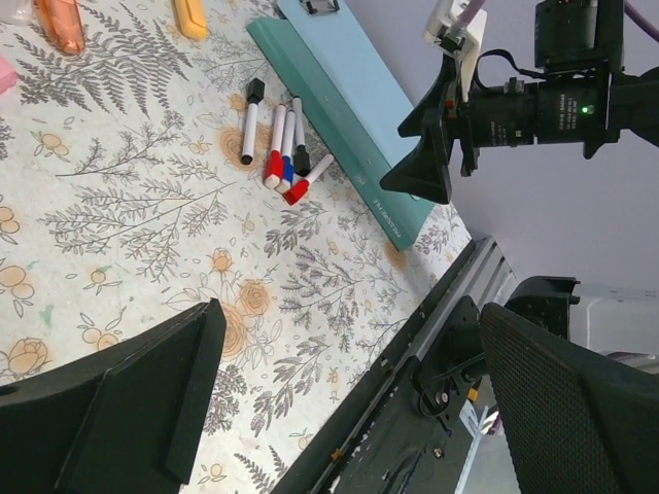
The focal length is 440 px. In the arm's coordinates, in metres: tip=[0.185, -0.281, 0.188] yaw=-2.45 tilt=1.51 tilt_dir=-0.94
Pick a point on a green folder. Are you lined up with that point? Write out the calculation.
Green folder: at (400, 210)
Where the gripper would land, going straight down: (126, 409)
Offset right in the picture: about 0.249 m
Offset up in the picture: about 0.291 m
Picture right, in the arm's axes = (cos(yaw), sin(yaw)) = (cos(-2.45), sin(-2.45)) = (-0.770, -0.638)
Picture up, in the arm's axes = (-sin(yaw), cos(yaw)) = (0.638, -0.770)
Move = offset right * picture right + offset up * picture up = 0.249 * (-0.770, -0.638) + 0.291 * (0.638, -0.770) = (-0.006, -0.383) m
Target = tip + move = (0.185, -0.281) + (-0.006, -0.383) = (0.179, -0.664) m
Length of the move = sqrt((-0.006)^2 + (-0.383)^2) = 0.383 m
Lined up (within 0.02 m)? 0.383 >= 0.02, so no
